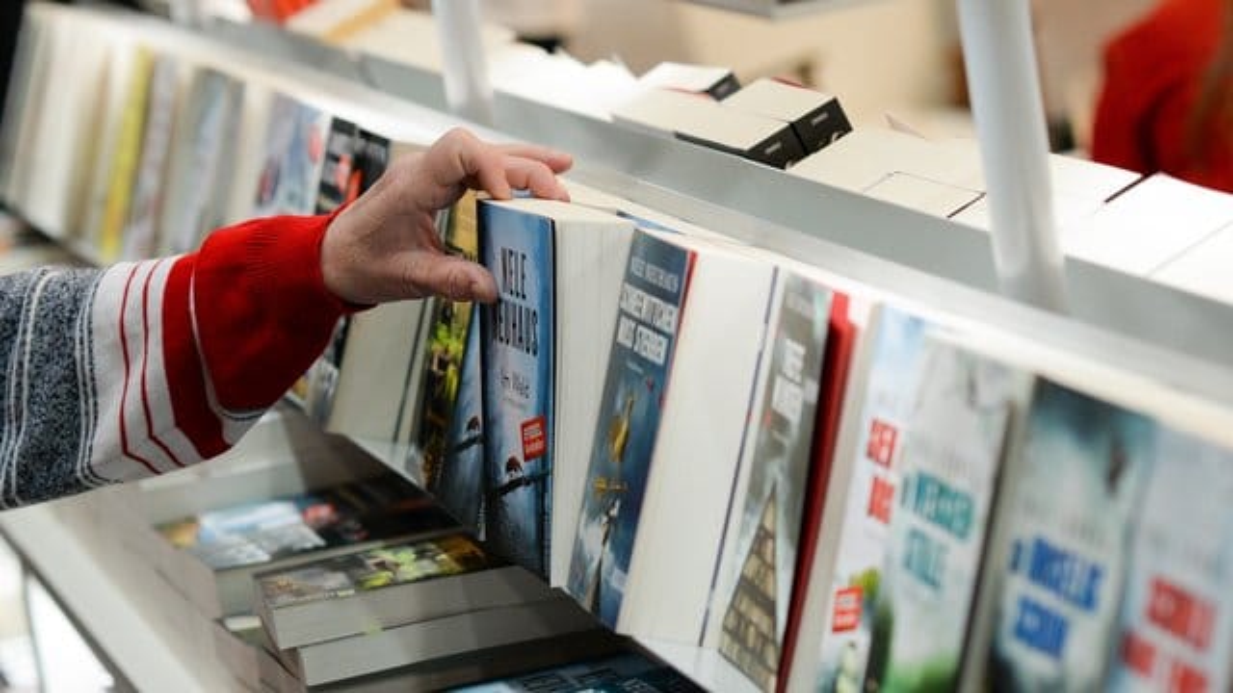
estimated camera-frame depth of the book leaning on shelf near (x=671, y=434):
1344 mm.
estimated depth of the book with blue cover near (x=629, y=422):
1369 mm.
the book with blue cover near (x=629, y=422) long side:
198 mm.
